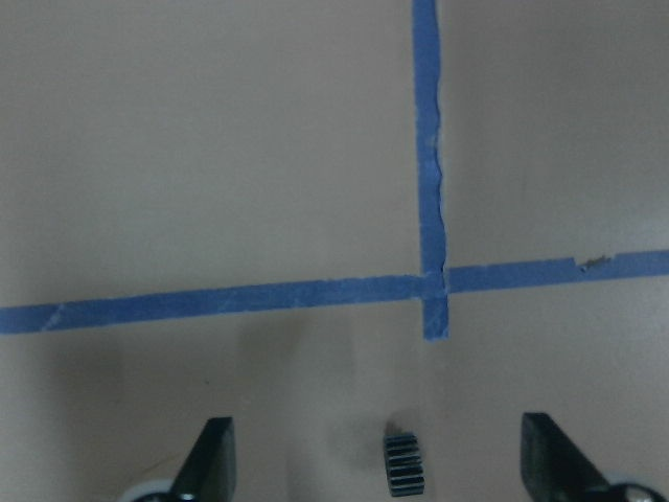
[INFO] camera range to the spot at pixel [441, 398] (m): 0.189
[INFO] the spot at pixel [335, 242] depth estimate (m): 0.178
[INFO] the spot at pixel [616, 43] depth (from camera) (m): 0.176
